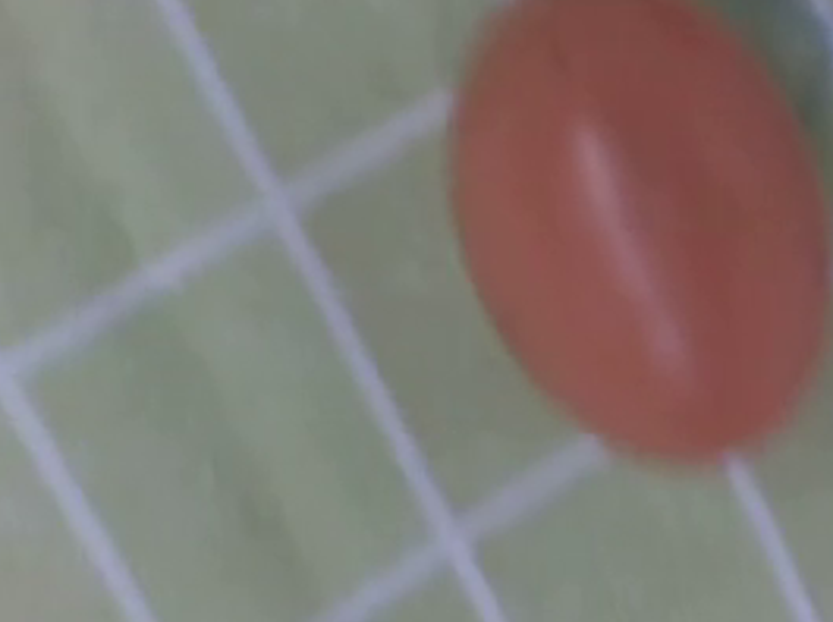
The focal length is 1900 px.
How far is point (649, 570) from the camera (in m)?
0.266
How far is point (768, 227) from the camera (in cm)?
22.2
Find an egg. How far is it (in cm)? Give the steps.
Pixel: (649, 215)
Edges: (480, 289), (803, 142)
Span in the image = √((803 − 480)² + (289 − 142)²) = 355 px
True span ≈ 4.2 cm
Distance from the camera = focal length × true span ÷ span in the image = 1900 × 4.2 ÷ 355 = 22.5 cm
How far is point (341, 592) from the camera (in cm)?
25.0
